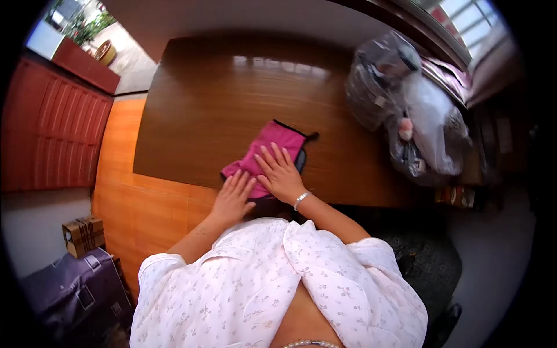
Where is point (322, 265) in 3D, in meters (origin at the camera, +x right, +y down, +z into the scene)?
(0.072, 0.131, 0.215)

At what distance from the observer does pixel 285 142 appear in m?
0.519

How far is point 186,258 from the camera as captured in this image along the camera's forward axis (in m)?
0.332

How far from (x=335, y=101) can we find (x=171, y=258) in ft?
2.038

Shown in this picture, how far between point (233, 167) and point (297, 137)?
0.678 ft

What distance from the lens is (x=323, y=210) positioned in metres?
0.424

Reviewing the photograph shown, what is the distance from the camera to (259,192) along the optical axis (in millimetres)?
507

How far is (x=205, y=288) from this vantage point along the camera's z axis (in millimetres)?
176

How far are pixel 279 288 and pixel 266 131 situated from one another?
0.424 meters

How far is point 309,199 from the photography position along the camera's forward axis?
1.466ft

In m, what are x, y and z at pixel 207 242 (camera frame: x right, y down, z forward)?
(-0.143, 0.163, 0.367)

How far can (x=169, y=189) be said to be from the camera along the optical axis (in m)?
1.267

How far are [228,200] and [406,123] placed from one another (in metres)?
0.595

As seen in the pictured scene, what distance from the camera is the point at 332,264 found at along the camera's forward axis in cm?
21.6

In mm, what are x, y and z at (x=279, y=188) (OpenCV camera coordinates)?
(23, 47, 485)

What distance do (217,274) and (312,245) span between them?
0.504 feet

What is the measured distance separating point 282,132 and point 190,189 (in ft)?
3.573

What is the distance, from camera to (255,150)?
0.500 meters
